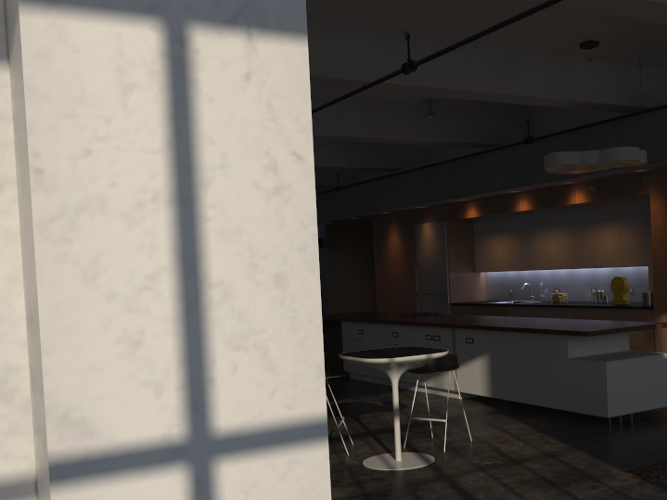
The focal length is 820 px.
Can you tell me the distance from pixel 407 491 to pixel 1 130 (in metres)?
5.25

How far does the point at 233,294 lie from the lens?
123 centimetres

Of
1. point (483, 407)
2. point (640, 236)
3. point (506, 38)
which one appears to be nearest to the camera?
point (506, 38)

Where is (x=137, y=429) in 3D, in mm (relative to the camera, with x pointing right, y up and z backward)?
(-269, -248, -1156)

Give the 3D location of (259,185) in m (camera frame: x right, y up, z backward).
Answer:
(-0.11, 0.10, -1.25)

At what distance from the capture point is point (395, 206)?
47.1 feet

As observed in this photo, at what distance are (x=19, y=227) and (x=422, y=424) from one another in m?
7.69

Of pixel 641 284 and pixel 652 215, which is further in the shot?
pixel 641 284

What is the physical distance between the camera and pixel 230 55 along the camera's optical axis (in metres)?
1.24

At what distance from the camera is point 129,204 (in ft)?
3.83

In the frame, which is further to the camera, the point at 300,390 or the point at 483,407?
the point at 483,407

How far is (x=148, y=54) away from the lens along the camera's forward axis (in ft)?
3.90

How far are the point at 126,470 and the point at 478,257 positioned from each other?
13.1m

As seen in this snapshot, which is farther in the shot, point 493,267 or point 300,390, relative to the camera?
point 493,267

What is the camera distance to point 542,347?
8.55m

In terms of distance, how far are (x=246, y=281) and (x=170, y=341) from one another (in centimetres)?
14

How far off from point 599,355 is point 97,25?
7.84m

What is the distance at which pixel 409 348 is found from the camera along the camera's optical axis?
7271 millimetres

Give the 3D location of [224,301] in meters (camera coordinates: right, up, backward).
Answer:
(-0.16, -0.08, -1.22)

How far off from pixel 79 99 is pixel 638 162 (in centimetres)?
812

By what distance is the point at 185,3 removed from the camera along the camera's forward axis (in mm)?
1217

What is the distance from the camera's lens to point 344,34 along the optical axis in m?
7.92

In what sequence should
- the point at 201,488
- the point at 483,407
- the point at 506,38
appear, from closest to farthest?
the point at 201,488
the point at 506,38
the point at 483,407
